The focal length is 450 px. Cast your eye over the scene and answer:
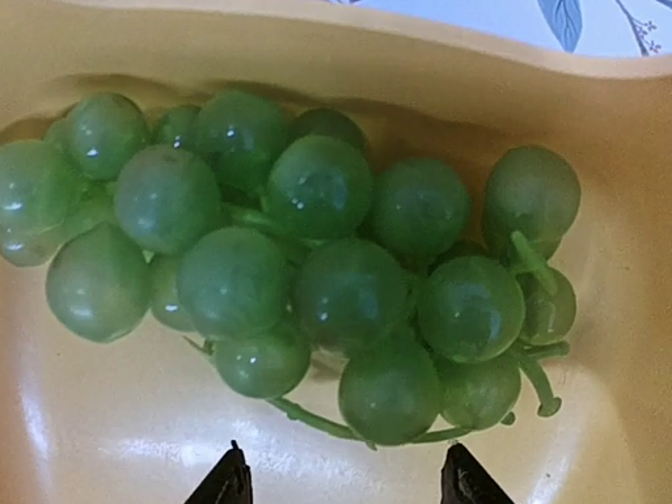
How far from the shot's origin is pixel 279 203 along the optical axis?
77 millimetres

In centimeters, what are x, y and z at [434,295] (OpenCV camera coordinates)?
(1.8, 0.8, 7.8)

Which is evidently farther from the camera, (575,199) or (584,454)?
(584,454)

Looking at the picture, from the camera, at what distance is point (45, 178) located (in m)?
0.08

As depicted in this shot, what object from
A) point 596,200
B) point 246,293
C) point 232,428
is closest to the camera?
point 246,293

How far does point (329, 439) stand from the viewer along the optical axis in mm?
122

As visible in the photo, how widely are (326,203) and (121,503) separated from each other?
0.13 meters

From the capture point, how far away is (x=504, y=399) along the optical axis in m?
0.08

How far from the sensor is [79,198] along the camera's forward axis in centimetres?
8.5

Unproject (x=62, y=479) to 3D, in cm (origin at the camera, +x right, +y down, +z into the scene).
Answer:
(-10.0, 8.4, 12.8)

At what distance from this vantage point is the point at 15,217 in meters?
0.08

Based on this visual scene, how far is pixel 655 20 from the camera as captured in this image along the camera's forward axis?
100 millimetres

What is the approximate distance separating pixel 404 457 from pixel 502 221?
0.08 m

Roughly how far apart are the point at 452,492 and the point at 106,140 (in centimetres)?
10.1

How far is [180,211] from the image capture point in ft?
0.25

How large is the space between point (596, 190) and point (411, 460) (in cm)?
9.2

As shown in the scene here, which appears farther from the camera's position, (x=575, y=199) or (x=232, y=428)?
(x=232, y=428)

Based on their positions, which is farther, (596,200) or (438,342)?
(596,200)

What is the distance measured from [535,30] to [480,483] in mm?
111

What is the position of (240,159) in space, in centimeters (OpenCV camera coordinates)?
(-1.8, -1.7, 8.0)

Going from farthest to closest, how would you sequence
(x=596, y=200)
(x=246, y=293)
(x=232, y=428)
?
(x=232, y=428), (x=596, y=200), (x=246, y=293)

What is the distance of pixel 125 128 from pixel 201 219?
26 millimetres

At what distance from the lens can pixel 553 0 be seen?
10.1 cm
